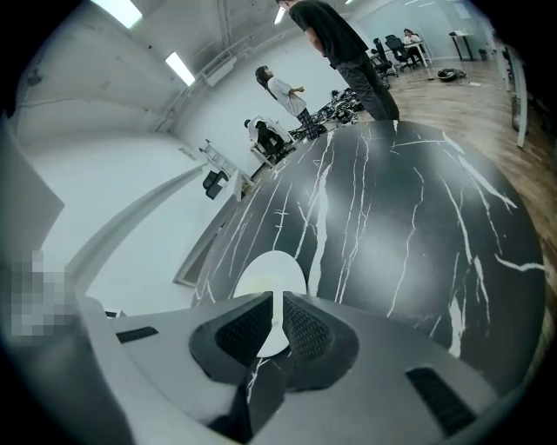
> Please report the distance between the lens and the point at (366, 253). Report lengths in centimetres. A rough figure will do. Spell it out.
Twelve centimetres
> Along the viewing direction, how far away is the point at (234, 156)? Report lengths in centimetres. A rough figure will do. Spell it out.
Three hundred sixty-six centimetres
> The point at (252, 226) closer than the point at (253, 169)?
Yep
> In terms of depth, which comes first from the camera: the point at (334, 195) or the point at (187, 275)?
The point at (334, 195)
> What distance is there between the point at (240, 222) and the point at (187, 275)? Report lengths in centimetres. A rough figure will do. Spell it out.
One hundred seven centimetres
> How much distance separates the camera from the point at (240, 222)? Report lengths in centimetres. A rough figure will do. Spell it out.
Forty-four centimetres
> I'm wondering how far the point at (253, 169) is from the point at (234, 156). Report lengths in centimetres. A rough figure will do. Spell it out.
Seventy-one centimetres
